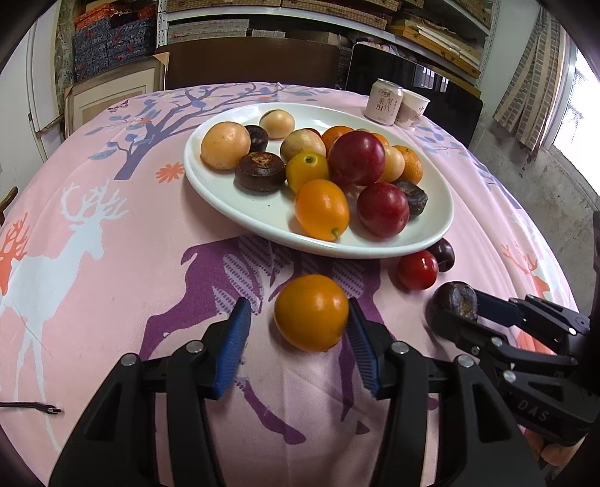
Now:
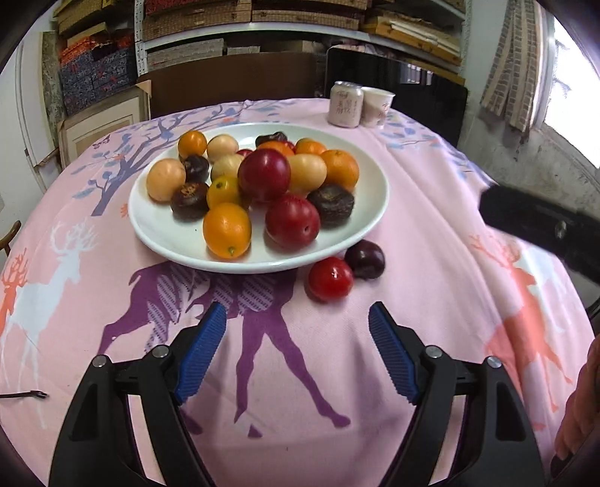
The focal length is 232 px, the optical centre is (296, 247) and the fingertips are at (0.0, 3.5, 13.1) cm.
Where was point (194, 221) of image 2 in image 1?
[265, 195]
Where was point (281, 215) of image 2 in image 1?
[380, 202]
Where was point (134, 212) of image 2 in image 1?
[195, 174]
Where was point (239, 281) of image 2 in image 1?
[328, 266]
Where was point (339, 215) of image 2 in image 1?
[417, 210]
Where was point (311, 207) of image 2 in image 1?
[405, 198]
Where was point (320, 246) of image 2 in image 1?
[403, 237]
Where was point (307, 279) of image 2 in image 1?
[396, 269]
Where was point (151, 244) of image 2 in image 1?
[233, 213]
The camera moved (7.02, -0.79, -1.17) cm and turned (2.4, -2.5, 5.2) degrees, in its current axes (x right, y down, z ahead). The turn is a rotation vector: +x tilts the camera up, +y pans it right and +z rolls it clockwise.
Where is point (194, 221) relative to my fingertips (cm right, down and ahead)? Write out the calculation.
Match in image 1: (265, 195)
Lens distortion: too large to triangulate
Depth by eye ≈ 19.1 cm
Right of the camera ≈ -9.1 cm
Down from the camera ≈ -2.3 cm
Offset = (right, down, depth) - fingertips = (-9.1, -2.3, 19.1) - (0.0, 3.5, 13.1) = (-9.1, -5.8, 6.0) cm
If I closed now, would that point be between the fingertips? no
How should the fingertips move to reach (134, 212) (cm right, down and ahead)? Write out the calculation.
Match in image 1: (195, 174)
Lens distortion: too large to triangulate
Depth by eye ≈ 15.8 cm
Right of the camera ≈ -13.6 cm
Down from the camera ≈ -2.9 cm
Offset = (right, down, depth) - fingertips = (-13.6, -2.9, 15.8) - (0.0, 3.5, 13.1) = (-13.6, -6.4, 2.7) cm
If I closed now, would that point be between the fingertips? no
